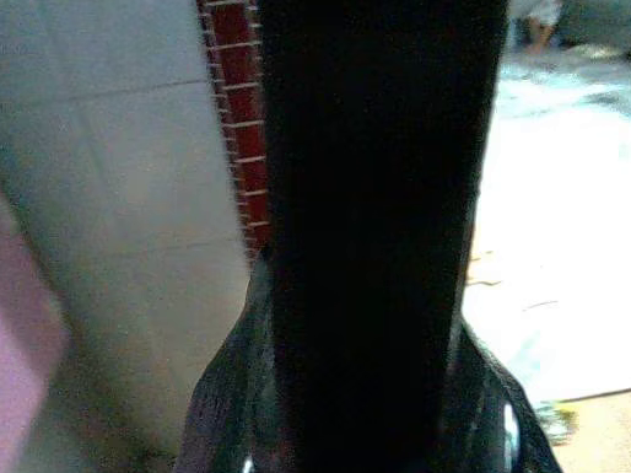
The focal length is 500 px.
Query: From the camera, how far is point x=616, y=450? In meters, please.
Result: 0.963 meters
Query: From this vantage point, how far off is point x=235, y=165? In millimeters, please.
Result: 729 millimeters
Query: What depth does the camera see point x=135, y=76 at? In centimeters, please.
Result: 65.9 centimeters
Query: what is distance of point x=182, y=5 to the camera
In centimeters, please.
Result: 61.6 centimeters
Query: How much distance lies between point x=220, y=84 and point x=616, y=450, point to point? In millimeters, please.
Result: 986 millimeters
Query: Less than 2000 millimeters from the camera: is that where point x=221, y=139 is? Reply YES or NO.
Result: YES
